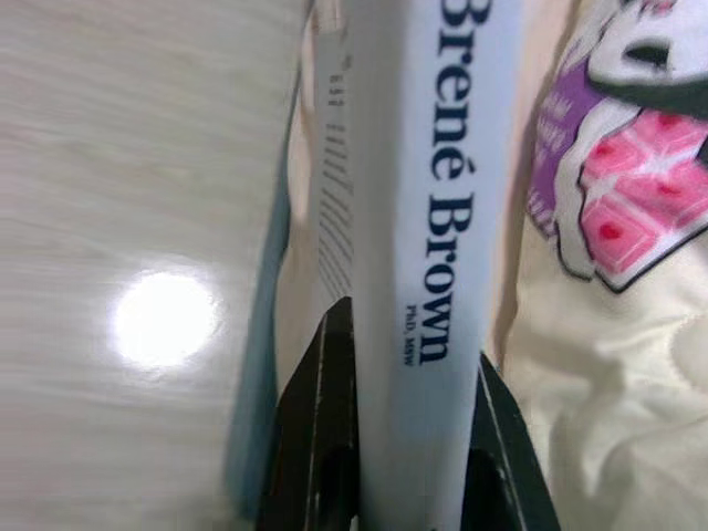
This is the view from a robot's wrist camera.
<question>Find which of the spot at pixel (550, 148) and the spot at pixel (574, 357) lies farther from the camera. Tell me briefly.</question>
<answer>That's the spot at pixel (550, 148).</answer>
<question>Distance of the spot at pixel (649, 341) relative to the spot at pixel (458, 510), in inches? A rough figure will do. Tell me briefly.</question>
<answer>Somewhere around 8 inches.</answer>
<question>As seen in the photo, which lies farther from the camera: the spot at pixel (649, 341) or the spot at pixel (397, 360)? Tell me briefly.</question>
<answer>It's the spot at pixel (649, 341).</answer>
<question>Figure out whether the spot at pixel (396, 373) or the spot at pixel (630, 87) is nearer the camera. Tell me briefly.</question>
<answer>Should be the spot at pixel (396, 373).</answer>
